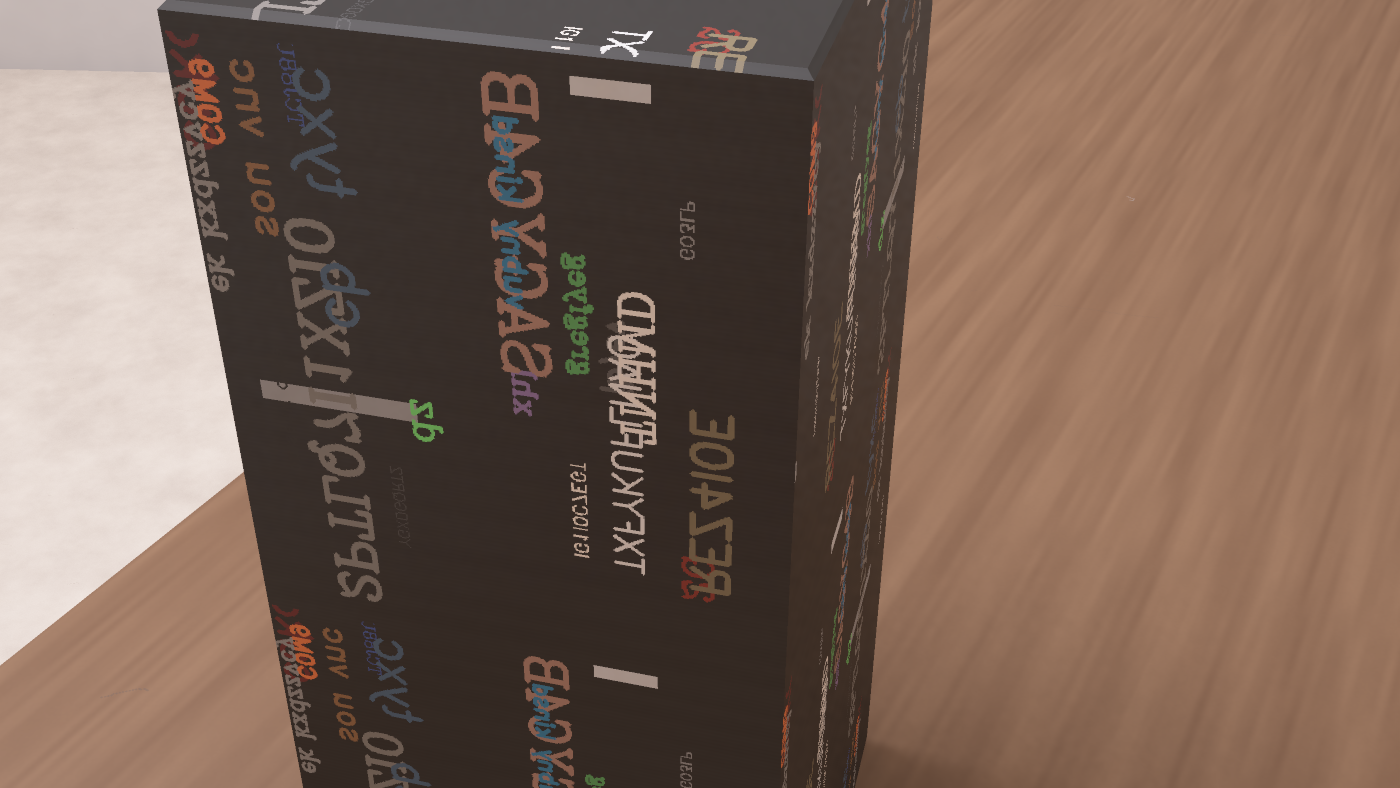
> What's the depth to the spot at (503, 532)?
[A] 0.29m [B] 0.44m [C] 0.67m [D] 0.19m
D
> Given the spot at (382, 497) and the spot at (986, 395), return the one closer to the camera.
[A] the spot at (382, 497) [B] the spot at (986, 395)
A
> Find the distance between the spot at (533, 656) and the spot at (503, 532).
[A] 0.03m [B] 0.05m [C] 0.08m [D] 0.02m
D
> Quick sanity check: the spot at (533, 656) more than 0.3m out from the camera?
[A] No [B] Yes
A
